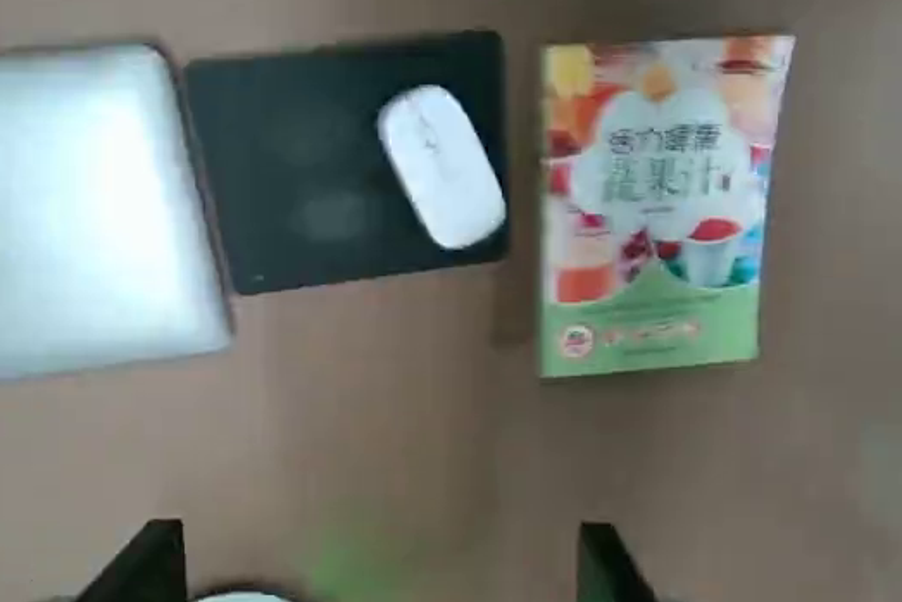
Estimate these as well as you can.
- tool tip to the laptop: 389 millimetres
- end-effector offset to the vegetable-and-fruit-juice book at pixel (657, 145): Right: 172 millimetres, then up: 130 millimetres, then forward: 345 millimetres
